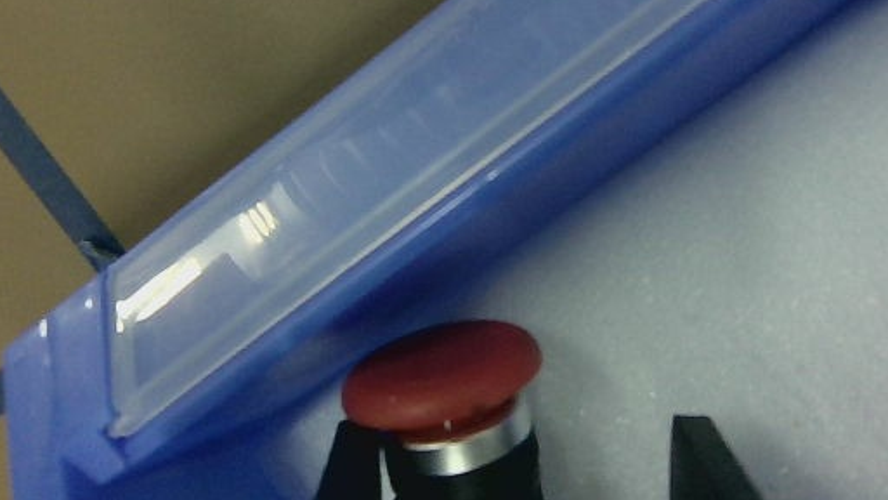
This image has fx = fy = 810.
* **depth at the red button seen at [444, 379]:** 14.5 cm
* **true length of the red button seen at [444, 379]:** 3.7 cm
